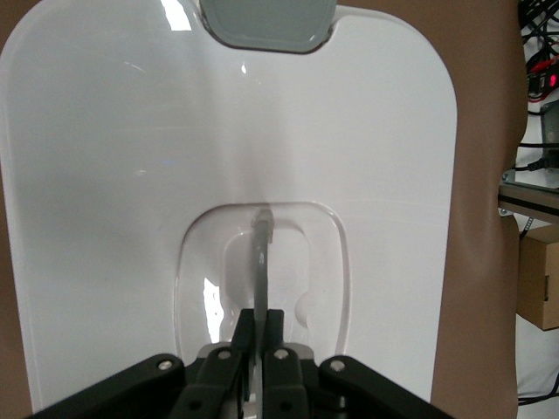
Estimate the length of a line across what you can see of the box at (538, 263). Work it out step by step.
Real size ≈ 18.2 cm
Edge pixels: (538, 228), (538, 326)
Size in the image = 326 - 228 = 98 px
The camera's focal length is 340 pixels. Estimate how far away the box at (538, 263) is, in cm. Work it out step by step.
Distance from the camera = focal length · real size / size in the image = 340 · 18.2 / 98 = 63.1 cm
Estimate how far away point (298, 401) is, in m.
0.088
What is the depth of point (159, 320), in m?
0.174
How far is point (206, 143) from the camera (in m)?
0.161
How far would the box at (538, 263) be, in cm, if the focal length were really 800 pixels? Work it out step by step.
Distance from the camera = focal length · real size / size in the image = 800 · 18.2 / 98 = 148.6 cm
